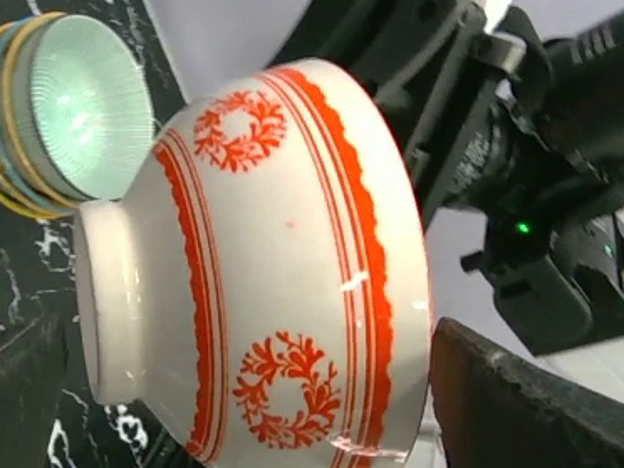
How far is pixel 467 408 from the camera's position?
122mm

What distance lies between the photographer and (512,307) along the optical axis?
32.8cm

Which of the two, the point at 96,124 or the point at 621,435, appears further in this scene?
the point at 96,124

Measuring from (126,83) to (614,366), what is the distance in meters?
0.334

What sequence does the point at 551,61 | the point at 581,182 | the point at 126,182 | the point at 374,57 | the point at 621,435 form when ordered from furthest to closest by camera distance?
the point at 126,182
the point at 581,182
the point at 551,61
the point at 374,57
the point at 621,435

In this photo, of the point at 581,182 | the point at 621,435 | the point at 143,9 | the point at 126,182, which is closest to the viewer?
the point at 621,435

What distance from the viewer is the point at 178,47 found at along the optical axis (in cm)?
67.6

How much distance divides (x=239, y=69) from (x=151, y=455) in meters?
0.400

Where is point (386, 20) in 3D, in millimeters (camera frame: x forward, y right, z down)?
(237, 26, -75)

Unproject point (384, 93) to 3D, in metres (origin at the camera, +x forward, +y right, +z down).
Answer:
(0.212, 0.023, -0.045)

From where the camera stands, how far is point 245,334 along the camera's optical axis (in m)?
0.121

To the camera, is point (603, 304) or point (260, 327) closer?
point (260, 327)

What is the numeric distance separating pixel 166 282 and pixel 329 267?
0.033 m

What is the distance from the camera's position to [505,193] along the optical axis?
31.0cm

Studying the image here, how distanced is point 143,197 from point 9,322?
35.3cm

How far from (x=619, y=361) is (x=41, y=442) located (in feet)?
1.017

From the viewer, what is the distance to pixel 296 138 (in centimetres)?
12.9

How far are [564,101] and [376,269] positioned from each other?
0.623 ft

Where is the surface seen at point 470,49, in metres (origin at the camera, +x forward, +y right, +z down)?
(0.224, 0.052, -0.061)

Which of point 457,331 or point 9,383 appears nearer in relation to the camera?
point 9,383

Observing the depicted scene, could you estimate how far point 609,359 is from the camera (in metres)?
0.352

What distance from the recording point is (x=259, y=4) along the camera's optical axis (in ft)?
2.155

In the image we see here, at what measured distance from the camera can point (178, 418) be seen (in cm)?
13.4
